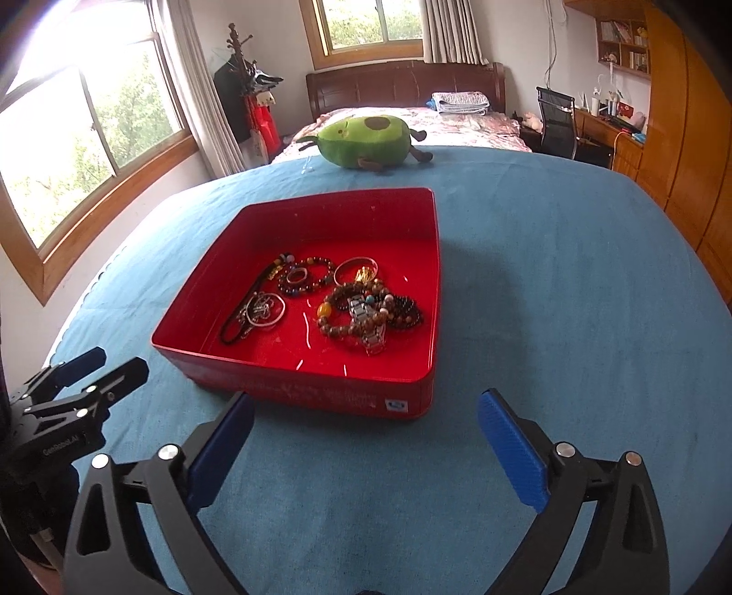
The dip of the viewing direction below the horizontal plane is 47°.
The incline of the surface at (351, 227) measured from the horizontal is 84°.
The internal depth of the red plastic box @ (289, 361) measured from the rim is 3 inches.
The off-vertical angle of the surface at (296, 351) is 89°.
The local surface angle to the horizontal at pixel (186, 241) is 0°.
